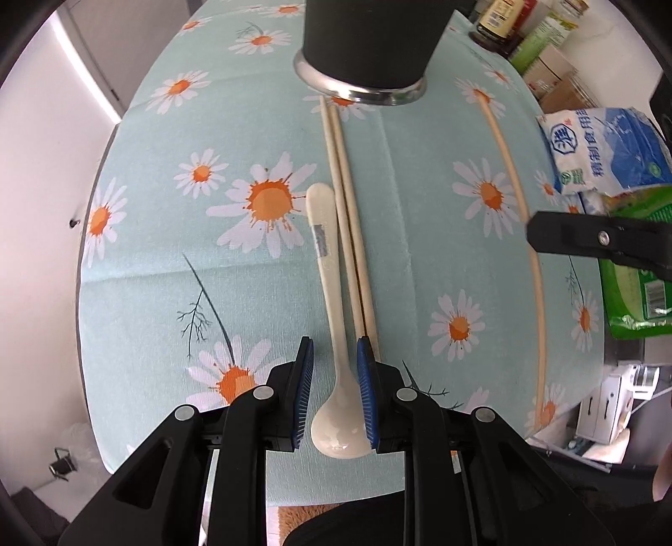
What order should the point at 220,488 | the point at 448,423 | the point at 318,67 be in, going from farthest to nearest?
the point at 318,67 > the point at 448,423 > the point at 220,488

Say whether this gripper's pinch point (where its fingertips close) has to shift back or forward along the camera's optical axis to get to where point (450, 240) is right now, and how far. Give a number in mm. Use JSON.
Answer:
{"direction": "forward", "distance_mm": 21}

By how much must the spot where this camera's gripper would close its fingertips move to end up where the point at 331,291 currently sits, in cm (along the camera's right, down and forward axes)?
(-0.3, -2.9, 0.4)

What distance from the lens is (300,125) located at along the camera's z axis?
153 mm

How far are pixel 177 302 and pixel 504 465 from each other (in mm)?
160

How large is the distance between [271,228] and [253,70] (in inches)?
6.14

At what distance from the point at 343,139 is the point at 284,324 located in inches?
4.82

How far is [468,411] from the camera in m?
0.135

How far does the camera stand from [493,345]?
5.66 inches

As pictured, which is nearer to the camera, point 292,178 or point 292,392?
point 292,392

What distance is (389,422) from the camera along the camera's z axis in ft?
0.231

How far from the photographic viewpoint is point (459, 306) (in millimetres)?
145

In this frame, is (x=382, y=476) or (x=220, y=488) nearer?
(x=220, y=488)

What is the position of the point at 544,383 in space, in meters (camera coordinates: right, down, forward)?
(0.163, 0.081, 0.145)

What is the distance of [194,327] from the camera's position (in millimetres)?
125

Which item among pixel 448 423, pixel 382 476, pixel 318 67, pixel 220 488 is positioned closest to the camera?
pixel 220 488

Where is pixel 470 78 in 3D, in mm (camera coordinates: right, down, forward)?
(146, -222, 191)

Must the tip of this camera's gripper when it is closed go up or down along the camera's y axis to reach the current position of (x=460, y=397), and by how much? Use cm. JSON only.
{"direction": "down", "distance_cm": 3.7}

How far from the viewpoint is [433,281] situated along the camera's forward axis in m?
0.145

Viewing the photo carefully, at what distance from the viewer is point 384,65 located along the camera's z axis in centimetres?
13.3

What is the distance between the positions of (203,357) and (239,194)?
95 mm

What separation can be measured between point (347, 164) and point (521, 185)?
0.153 metres

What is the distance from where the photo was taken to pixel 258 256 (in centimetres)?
13.5

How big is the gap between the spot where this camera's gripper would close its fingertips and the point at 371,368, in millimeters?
36

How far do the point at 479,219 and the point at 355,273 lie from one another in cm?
9.9

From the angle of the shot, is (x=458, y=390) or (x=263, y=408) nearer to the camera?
(x=263, y=408)

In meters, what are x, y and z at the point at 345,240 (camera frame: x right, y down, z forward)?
(0.004, -0.022, 0.139)
